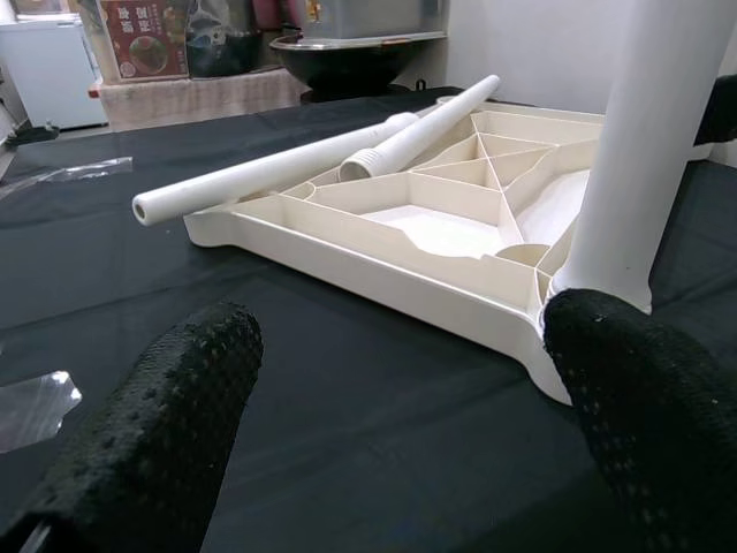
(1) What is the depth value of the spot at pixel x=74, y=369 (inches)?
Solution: 10.2 inches
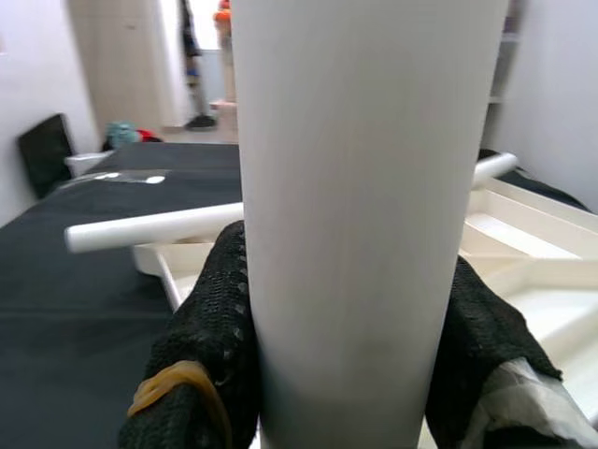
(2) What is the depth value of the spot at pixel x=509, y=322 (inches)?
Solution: 2.4 inches
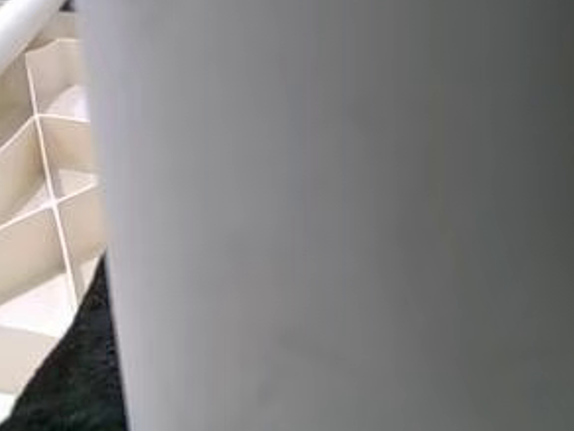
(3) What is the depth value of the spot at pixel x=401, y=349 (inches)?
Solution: 2.2 inches
